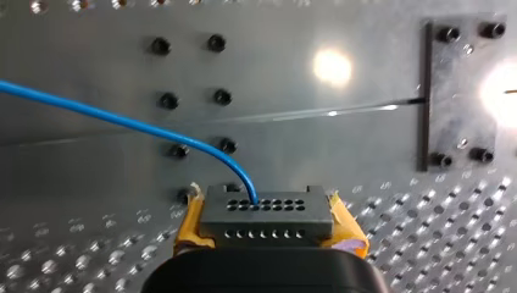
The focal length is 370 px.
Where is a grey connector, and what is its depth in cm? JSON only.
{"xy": [266, 211], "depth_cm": 11.7}
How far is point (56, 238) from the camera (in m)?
0.222
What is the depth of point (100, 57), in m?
0.200
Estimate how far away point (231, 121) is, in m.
0.220
